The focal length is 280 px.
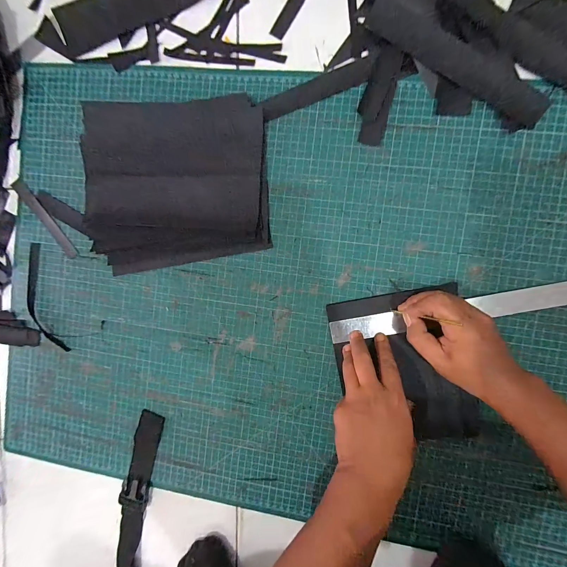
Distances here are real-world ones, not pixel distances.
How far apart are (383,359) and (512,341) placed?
168 millimetres

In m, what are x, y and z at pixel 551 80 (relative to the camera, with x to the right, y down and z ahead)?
(0.309, -0.232, 0.313)

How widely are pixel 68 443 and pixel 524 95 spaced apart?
786 millimetres

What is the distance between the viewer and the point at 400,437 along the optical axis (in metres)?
0.26

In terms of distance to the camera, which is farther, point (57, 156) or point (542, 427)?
point (57, 156)

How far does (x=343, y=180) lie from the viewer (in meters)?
0.36

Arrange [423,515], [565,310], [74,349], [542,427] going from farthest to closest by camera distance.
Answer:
[74,349]
[423,515]
[565,310]
[542,427]

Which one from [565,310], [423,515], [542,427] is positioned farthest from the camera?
[423,515]

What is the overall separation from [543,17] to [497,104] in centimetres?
10.5

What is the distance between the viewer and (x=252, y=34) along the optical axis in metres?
0.38

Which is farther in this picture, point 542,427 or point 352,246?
point 352,246

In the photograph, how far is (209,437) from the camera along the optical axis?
1.315 feet

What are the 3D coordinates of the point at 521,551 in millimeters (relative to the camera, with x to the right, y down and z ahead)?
(306, 344, 326)

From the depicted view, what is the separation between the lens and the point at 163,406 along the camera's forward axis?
1.356ft

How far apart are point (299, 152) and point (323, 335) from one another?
0.803 ft

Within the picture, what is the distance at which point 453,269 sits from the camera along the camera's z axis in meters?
0.34

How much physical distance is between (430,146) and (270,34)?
0.25 meters

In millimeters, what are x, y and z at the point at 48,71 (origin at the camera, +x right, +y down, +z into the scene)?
(-341, -308, 440)

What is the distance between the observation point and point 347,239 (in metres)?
0.36

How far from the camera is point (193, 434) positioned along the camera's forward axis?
0.41 m

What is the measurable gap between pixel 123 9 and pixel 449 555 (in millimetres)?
861

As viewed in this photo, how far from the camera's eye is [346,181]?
362 millimetres

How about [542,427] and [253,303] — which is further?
[253,303]
